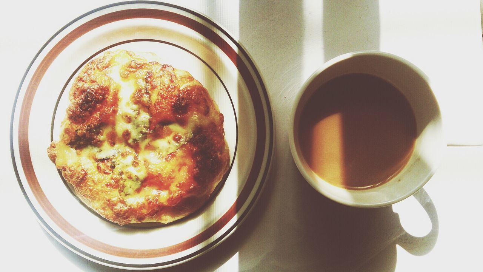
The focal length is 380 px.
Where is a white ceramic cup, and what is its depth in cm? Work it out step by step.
Position in the image: (423, 127)
Endpoints: (368, 51), (389, 204)
Size in pixels = √((389 − 368)² + (204 − 51)²) = 154 px
Actual size ≈ 8.6 cm
Depth = focal length × actual size / size in pixels = 380 × 8.6 / 154 = 21.2 cm
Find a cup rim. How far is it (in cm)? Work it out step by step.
Position in the image: (293, 132)
Endpoints: (354, 51), (361, 207)
Size in pixels = √((361 − 354)² + (207 − 51)²) = 156 px
Actual size ≈ 8.4 cm
Depth = focal length × actual size / size in pixels = 380 × 8.4 / 156 = 20.5 cm
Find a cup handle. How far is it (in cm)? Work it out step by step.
Position in the image: (429, 237)
Endpoints: (415, 255), (429, 195)
Size in pixels = √((429 − 415)² + (255 − 195)²) = 62 px
Actual size ≈ 4.3 cm
Depth = focal length × actual size / size in pixels = 380 × 4.3 / 62 = 26.4 cm
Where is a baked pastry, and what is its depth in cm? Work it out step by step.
Position in the image: (140, 140)
Endpoints: (76, 78), (205, 201)
Size in pixels = √((205 − 76)² + (201 − 78)²) = 178 px
Actual size ≈ 10.7 cm
Depth = focal length × actual size / size in pixels = 380 × 10.7 / 178 = 22.8 cm
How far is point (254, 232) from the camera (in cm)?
26.1
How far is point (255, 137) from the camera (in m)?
0.24
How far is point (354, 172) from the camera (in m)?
0.23
